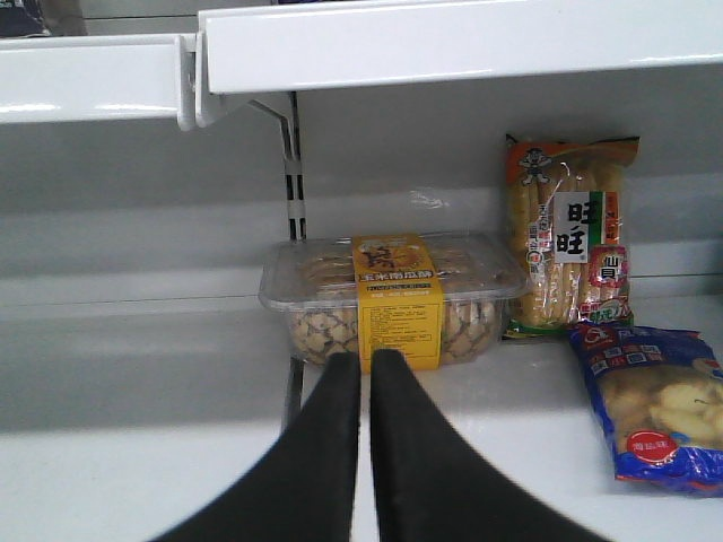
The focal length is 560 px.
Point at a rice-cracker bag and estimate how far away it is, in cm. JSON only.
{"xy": [569, 232], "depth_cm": 53.5}
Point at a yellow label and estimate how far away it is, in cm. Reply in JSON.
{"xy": [395, 300], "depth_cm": 46.0}
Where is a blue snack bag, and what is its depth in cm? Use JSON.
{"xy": [660, 407], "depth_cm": 39.9}
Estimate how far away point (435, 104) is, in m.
0.55
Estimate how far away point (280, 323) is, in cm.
60.5
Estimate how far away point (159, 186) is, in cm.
58.0
